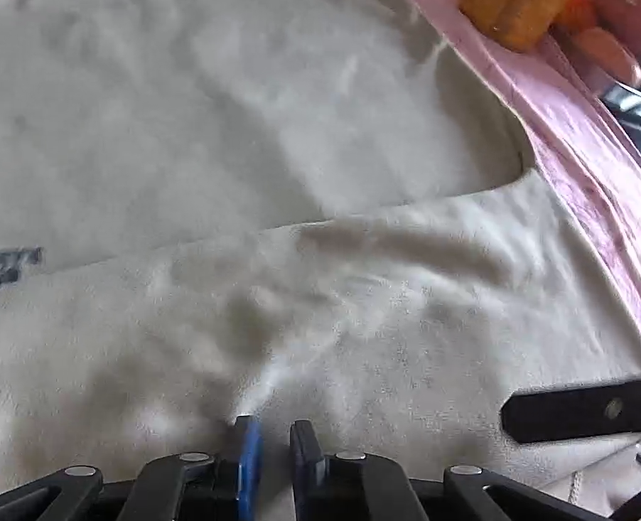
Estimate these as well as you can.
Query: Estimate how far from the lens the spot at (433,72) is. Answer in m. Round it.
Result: Roughly 0.34 m from the viewpoint.
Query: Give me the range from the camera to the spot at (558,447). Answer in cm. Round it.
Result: Around 19 cm.
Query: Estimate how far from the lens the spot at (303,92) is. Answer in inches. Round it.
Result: 11 in, roughly.
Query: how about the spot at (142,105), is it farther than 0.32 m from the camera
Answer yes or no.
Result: no
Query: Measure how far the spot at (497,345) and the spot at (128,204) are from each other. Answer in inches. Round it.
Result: Just about 6 in.
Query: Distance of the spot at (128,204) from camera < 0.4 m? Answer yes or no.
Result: yes
